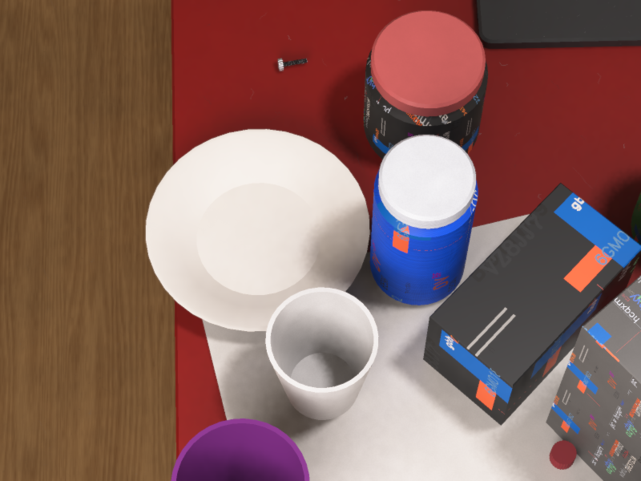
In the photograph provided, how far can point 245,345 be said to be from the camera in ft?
3.633

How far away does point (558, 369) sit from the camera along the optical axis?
1099 mm

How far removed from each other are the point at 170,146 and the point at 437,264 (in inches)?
39.67

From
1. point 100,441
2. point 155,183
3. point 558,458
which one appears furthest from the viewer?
point 155,183

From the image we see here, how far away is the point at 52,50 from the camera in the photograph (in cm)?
207.9

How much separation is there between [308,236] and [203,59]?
16.9cm

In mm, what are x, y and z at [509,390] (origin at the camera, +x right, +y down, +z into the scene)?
(120, 95, 1022)

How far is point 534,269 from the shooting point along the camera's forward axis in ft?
3.429

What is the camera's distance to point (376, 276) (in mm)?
1109

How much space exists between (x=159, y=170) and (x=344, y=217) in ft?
2.952

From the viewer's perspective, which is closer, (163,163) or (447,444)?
(447,444)

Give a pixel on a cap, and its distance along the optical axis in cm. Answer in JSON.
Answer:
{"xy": [562, 454], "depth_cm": 106.1}

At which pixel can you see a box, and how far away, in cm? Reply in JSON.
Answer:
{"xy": [529, 302], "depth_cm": 103.5}

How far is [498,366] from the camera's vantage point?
101.7 centimetres

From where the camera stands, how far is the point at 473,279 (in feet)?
3.420

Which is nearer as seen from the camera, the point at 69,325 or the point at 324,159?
the point at 324,159

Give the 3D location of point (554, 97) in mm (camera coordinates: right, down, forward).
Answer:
(173, -106, 1191)

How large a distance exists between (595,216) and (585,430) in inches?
5.55

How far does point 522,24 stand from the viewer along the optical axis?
1204 mm
